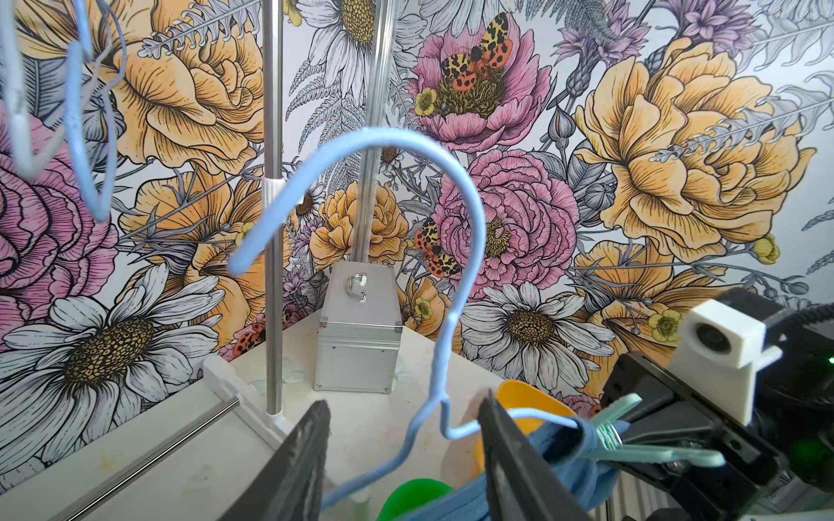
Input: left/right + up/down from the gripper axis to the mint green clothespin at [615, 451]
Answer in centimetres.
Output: 12.6 right and 9.4 down
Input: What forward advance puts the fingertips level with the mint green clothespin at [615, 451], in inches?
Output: 1.8
